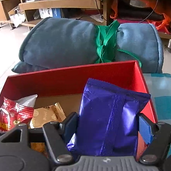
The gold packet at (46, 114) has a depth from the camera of 9.8 inches.
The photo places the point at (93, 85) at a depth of 5.6 inches.
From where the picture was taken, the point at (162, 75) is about 11.9 inches away.
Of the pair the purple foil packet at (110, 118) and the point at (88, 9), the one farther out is the point at (88, 9).
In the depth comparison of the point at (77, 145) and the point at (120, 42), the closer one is the point at (77, 145).
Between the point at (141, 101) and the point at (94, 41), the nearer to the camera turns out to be the point at (141, 101).
